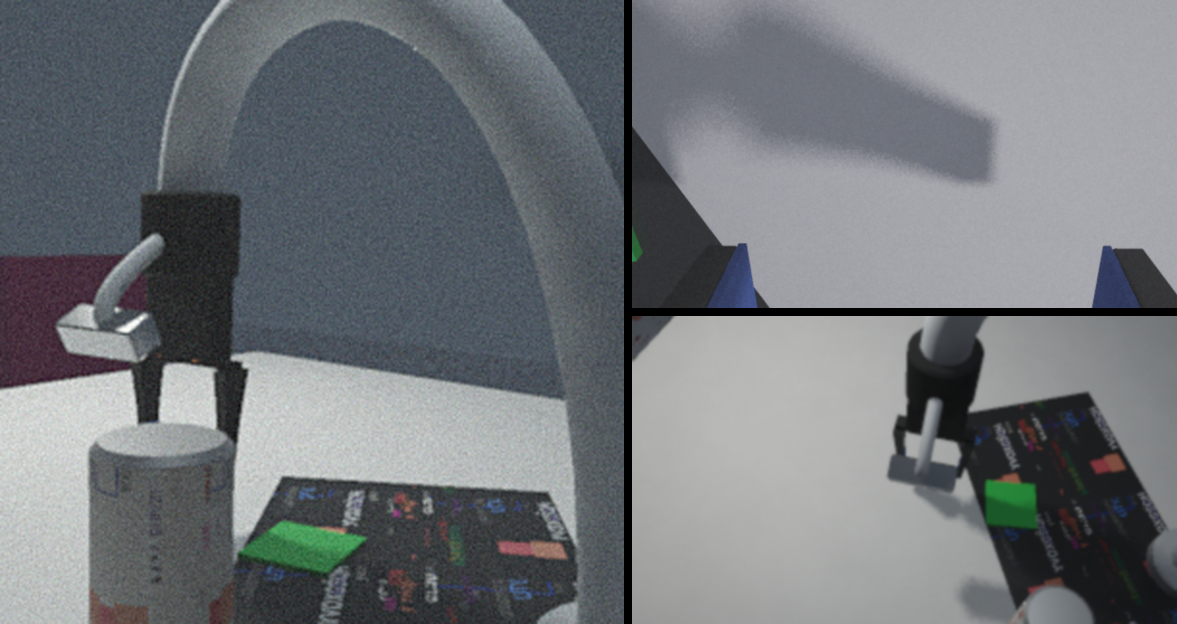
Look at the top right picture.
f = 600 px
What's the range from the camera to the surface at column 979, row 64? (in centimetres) about 13.8 centimeters
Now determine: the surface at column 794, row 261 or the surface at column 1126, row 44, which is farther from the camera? the surface at column 794, row 261
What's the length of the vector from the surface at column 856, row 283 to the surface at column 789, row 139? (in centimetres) about 4.6 centimeters
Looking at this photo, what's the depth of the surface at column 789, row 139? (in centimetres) about 14.7 centimeters
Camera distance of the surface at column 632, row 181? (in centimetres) about 15.3 centimeters
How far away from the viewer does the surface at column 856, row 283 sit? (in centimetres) about 16.6 centimeters
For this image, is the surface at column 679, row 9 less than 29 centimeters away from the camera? yes
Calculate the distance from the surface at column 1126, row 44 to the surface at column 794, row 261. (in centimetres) about 10.1 centimeters
